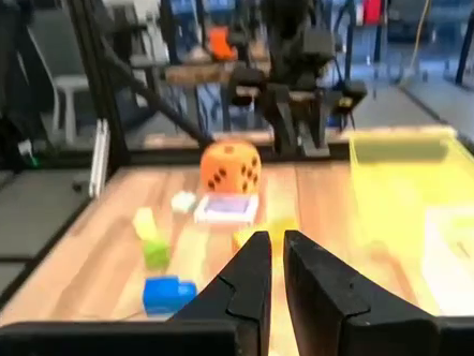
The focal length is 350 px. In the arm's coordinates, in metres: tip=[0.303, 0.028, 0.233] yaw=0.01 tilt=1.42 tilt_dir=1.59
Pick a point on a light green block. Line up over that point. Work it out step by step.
Light green block: pixel (157, 248)
Spot straight below the gripper: below the image
Offset right in the image ≈ -0.154 m
Offset up in the image ≈ 0.286 m
Image right, in the arm's axes = (cos(yaw), sin(yaw)) = (cos(0.01), sin(0.01)) = (1.000, 0.010)
Image up, in the arm's axes = (-sin(yaw), cos(yaw)) = (-0.010, 1.000)
Move = offset right × image right + offset up × image up = -0.154 × (1.000, 0.010) + 0.286 × (-0.010, 1.000) = (-0.157, 0.284) m
Target = tip + move = (0.303, 0.028) + (-0.157, 0.284) = (0.146, 0.312) m
Length of the move = √((-0.157)² + 0.284²) = 0.325 m
Lined up already (within 0.02 m)? 0.325 ≥ 0.02, so no
